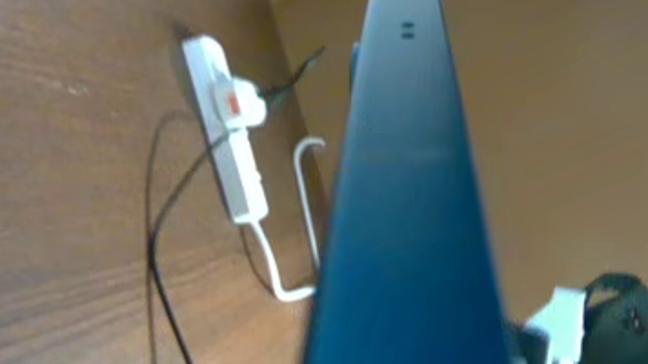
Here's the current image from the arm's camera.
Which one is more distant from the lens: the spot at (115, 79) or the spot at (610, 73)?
The spot at (610, 73)
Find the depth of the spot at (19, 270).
Roughly 36.5 cm
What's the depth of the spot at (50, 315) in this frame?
Roughly 37.6 cm
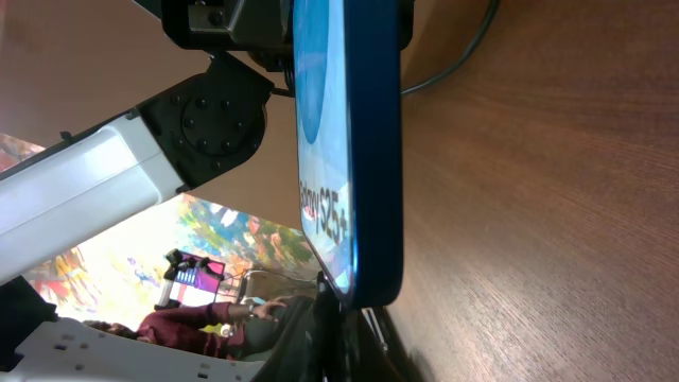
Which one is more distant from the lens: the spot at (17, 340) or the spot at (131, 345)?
The spot at (131, 345)
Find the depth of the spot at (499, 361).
Roughly 29.9 cm
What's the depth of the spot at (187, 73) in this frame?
Roughly 71.4 cm
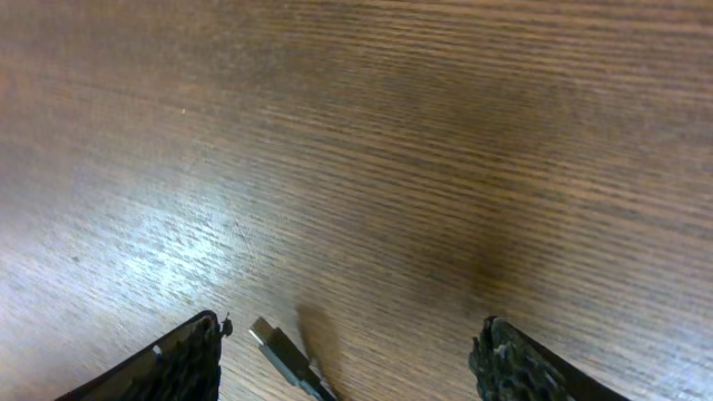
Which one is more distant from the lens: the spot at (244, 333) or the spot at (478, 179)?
The spot at (244, 333)
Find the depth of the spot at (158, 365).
Roughly 6.6 cm
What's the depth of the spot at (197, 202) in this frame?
Roughly 15.3 cm
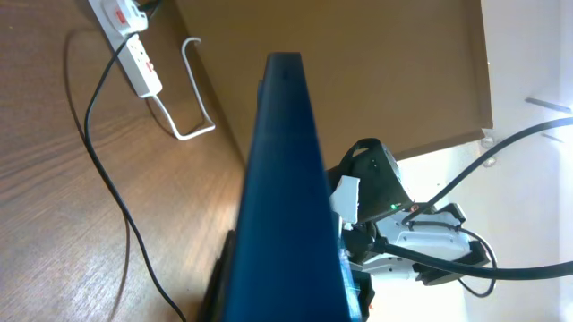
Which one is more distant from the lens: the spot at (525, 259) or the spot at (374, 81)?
The spot at (525, 259)
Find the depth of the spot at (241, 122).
Roughly 96.2 cm
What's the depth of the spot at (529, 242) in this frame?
Roughly 316.8 cm
